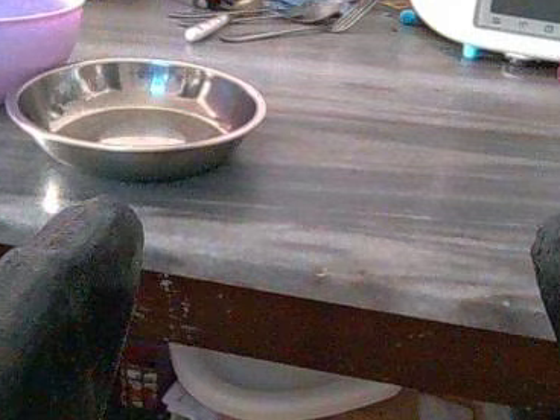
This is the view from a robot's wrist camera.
By my estimate, the spot at <52, 373> is 6.8 cm from the camera.
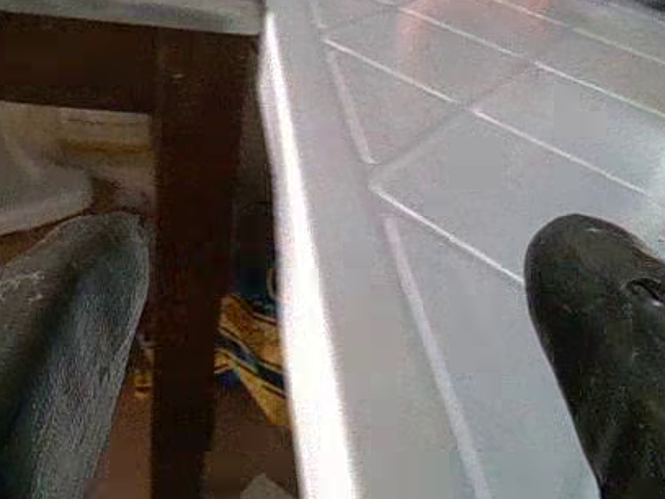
By my estimate, the spot at <312, 463> is 17.1 cm from the camera.
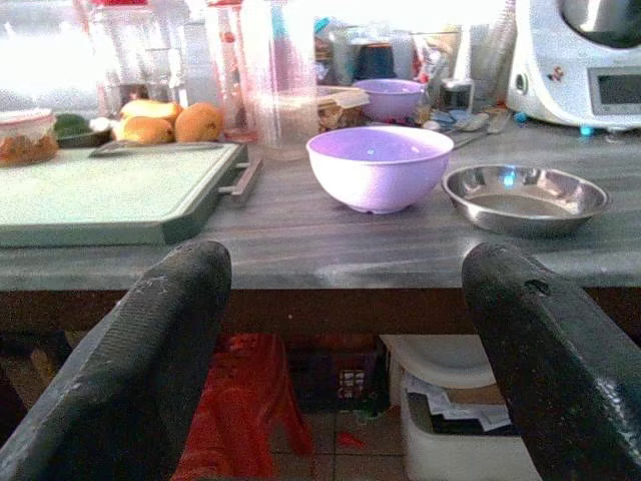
By my estimate, the spot at <507, 311> is 7.8 cm from the camera.
